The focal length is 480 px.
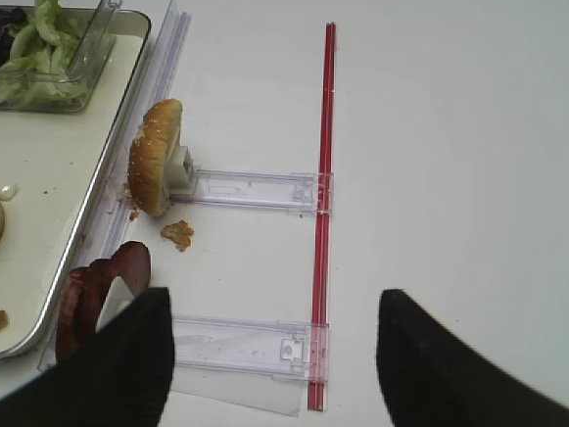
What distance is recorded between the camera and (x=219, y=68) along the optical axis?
19.00 inches

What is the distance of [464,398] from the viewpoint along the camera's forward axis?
7.4cm

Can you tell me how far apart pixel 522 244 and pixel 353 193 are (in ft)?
0.441

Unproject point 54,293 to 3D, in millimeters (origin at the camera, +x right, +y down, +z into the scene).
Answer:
(-161, 56, 337)

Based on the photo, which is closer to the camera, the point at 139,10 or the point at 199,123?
the point at 199,123

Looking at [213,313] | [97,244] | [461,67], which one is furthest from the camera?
[461,67]

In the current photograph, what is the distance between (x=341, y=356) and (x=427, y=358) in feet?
0.829

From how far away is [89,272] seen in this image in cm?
30.2

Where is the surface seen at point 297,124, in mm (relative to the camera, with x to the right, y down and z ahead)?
(12, -82, 441)

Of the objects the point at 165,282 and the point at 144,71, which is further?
the point at 144,71

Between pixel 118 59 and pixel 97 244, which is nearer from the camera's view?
pixel 97 244

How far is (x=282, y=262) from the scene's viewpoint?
36.6 cm

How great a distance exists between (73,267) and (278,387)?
0.580 ft

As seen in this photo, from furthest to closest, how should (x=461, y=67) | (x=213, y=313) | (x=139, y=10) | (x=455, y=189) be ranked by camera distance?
1. (x=139, y=10)
2. (x=461, y=67)
3. (x=455, y=189)
4. (x=213, y=313)

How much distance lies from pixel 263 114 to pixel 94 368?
0.387 meters

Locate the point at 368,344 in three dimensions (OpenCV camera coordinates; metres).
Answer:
(0.058, 0.089, 0.334)

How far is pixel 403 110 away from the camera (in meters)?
0.451

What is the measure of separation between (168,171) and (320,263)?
0.441 ft

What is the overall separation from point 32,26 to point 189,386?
37.1 cm

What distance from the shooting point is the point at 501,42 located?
1.652 ft

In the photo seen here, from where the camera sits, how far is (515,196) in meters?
0.399

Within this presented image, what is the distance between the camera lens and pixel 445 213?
0.390 metres

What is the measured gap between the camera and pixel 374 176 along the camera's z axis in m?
0.410
